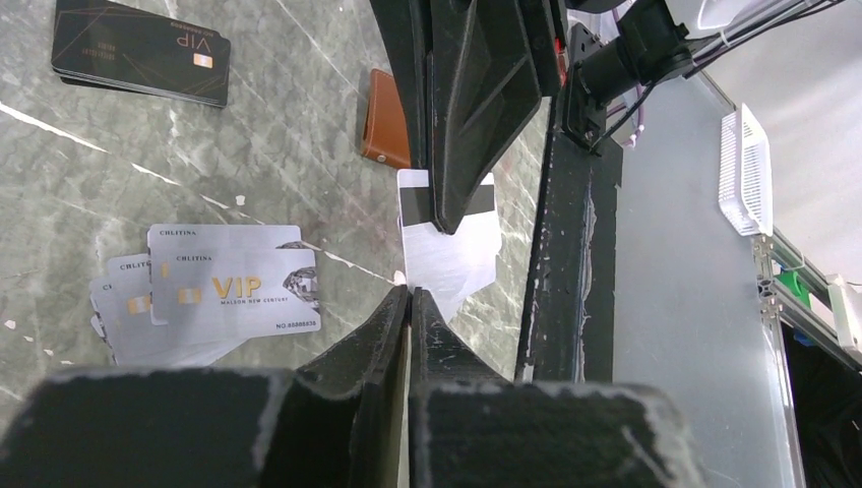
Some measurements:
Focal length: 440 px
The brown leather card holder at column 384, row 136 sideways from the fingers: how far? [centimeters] left by 3 cm
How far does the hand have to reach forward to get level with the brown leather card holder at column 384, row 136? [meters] 0.21 m
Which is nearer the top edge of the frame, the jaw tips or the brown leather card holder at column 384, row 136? the brown leather card holder at column 384, row 136
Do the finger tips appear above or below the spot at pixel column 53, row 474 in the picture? above
